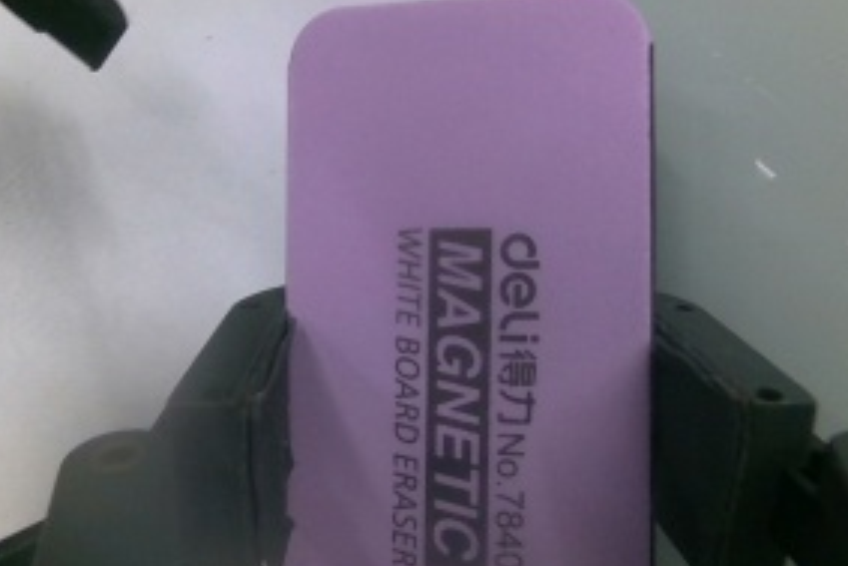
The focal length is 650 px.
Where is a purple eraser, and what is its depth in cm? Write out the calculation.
Location: (468, 241)
Edges: (298, 321), (648, 321)
Apparent span = 648 − 298 = 350 px
Physical span ≈ 4.2 cm
Depth = focal length × physical span / apparent span = 650 × 4.2 / 350 = 7.8 cm
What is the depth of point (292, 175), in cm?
8.4
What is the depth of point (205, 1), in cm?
33.1
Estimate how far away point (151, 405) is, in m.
0.184
